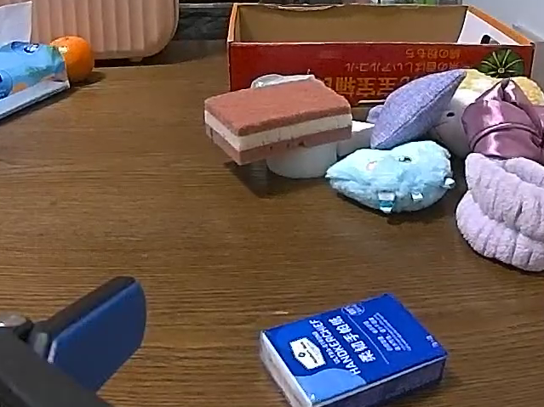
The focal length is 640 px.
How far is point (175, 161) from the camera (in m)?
0.530
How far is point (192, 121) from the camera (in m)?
0.623
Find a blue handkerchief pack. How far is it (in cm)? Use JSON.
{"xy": [354, 358], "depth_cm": 27.8}
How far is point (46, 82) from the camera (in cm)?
65.8
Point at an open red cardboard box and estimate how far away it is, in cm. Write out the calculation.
Pixel: (380, 61)
Edges: (226, 55), (535, 55)
Size in the image = 535 - 226 = 309 px
True size ≈ 33.2 cm
Depth = focal length * true size / size in the image = 640 * 33.2 / 309 = 68.8 cm
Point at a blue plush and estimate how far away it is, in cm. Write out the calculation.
Pixel: (392, 176)
Edges: (331, 188), (452, 171)
Size in the image = sqrt((452 - 331)^2 + (188 - 171)^2) = 122 px
True size ≈ 9.0 cm
Depth = focal length * true size / size in the image = 640 * 9.0 / 122 = 47.2 cm
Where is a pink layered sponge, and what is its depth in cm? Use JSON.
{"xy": [277, 116], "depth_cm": 47.2}
